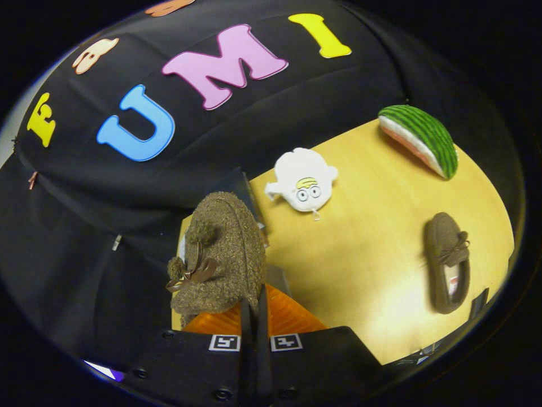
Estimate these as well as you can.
shallower of the fuzzy brown slipper at [220, 254] and the white plush toy at [303, 180] - The fuzzy brown slipper
sensor-to-pixel [269, 206] distance - 0.61 meters
true distance the fuzzy brown slipper at [220, 254] to the orange storage box at [285, 319] - 0.07 meters
3D dist pixel [229, 174] to the white plush toy at [303, 180] - 0.29 meters
the bench at [371, 254] distance to camera - 0.36 meters
range to the orange storage box at [285, 319] - 0.08 meters
pixel [229, 174] distance from viewpoint - 0.63 meters
